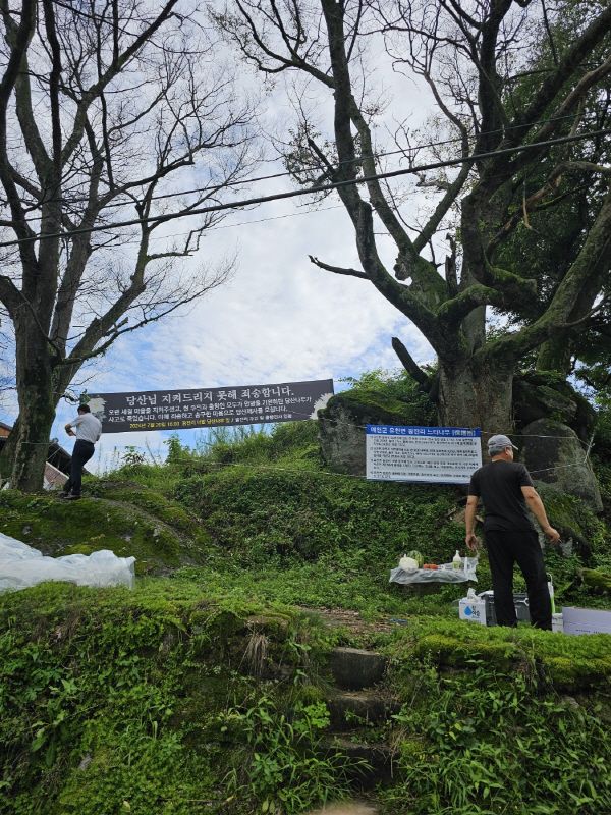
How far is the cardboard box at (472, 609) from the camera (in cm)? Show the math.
Edges: (478, 596), (478, 624)
True span: about 24.3 cm
Apparent span = 624 - 596 = 28 px
Focal length: about 540 px
Depth = focal length * true span / apparent span = 540 * 24.3 / 28 = 468.6 cm
